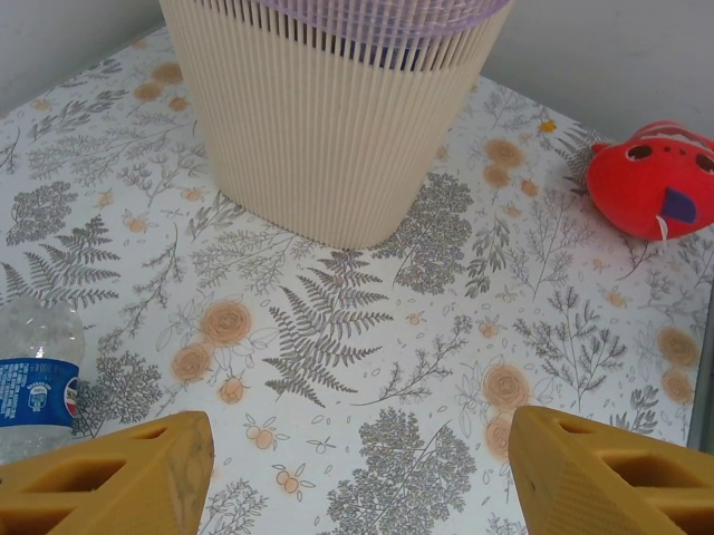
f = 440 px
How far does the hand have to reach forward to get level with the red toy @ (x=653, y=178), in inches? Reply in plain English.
The gripper's remaining advance to be level with the red toy @ (x=653, y=178) is 13.1in.

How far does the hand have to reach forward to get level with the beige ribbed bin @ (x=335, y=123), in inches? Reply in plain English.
The gripper's remaining advance to be level with the beige ribbed bin @ (x=335, y=123) is 8.7in.

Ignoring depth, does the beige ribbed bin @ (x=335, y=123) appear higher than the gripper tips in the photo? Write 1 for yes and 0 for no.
1.

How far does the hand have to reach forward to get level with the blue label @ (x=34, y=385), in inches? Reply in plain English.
The gripper's remaining advance to be level with the blue label @ (x=34, y=385) is 5.5in.

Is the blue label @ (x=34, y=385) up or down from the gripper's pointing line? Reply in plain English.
In the tool frame, the vertical direction toward the blue label @ (x=34, y=385) is down.

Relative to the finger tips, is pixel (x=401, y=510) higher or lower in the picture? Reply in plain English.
In the picture, pixel (x=401, y=510) appears lower than the finger tips.

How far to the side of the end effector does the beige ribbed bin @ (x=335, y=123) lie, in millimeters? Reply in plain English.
Laterally, the beige ribbed bin @ (x=335, y=123) lies away from the gripper tips by 15mm left.

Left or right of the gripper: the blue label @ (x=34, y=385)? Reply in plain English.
For alignment with the blue label @ (x=34, y=385), the direction of travel is left.

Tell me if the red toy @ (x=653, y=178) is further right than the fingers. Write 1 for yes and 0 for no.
1

